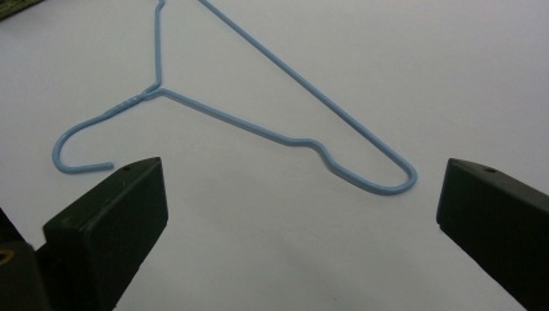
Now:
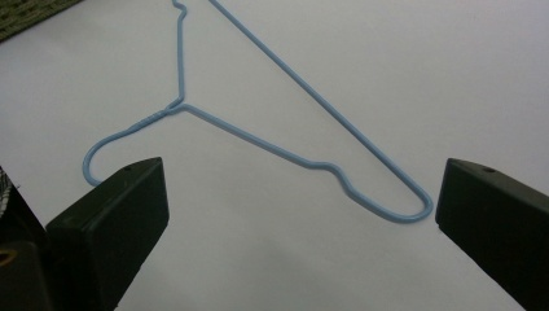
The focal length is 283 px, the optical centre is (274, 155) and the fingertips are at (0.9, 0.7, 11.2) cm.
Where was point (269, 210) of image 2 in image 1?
[250, 189]
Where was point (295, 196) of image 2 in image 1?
[276, 173]
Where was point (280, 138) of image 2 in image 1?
[260, 117]
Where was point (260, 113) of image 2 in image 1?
[241, 95]
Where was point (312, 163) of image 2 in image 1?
[293, 140]
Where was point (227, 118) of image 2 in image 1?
[206, 101]
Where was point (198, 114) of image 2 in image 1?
[176, 98]
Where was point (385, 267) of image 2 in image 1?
[370, 239]
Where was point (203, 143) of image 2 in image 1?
[181, 126]
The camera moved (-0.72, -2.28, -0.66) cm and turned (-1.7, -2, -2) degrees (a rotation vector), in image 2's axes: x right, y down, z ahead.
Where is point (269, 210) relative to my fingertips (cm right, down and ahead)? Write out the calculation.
Match in image 1: (250, 189)
Lens distortion: small
Corrected for the turn = (250, 189) rotated by (1.7, 2, 2) degrees = (259, 180)
Disparity in y = 180 - 210 = -30 px
Pixels from centre = 180 - 155 = 25 px
Depth = (focal length × move down - pixels from centre × move ahead) / disparity = (283 × (-2.28) - 25 × (-0.66)) / (-30) = (-645.24 - (-16.5)) / (-30) = -628.74 / (-30) = 21.0 cm
Right of the camera = (x - centre x) × depth / focal length = (269 - 274) × 21.0 / 283 = -0.4 cm
Down from the camera = (y - centre y) × depth / focal length = (210 - 155) × 21.0 / 283 = 4.1 cm
Offset = (right, down, depth) - fingertips = (-0.4, 4.1, 21.0) - (0.9, 0.7, 11.2) = (-1.3, 3.4, 9.8) cm
Would closing now pinch that exact spot? no
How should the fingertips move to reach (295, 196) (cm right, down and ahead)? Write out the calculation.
Match in image 1: (276, 173)
Lens distortion: small
Corrected for the turn = (276, 173) rotated by (1.7, 2, 2) degrees = (285, 165)
Disparity in y = 165 - 196 = -31 px
Pixels from centre = 165 - 155 = 10 px
Depth = (focal length × move down - pixels from centre × move ahead) / disparity = (283 × (-2.28) - 10 × (-0.66)) / (-31) = (-645.24 - (-6.6)) / (-31) = -638.64 / (-31) = 20.6 cm
Right of the camera = (x - centre x) × depth / focal length = (295 - 274) × 20.6 / 283 = 1.5 cm
Down from the camera = (y - centre y) × depth / focal length = (196 - 155) × 20.6 / 283 = 3.0 cm
Offset = (right, down, depth) - fingertips = (1.5, 3.0, 20.6) - (0.9, 0.7, 11.2) = (0.6, 2.3, 9.4) cm
Would closing now pinch that exact spot? no
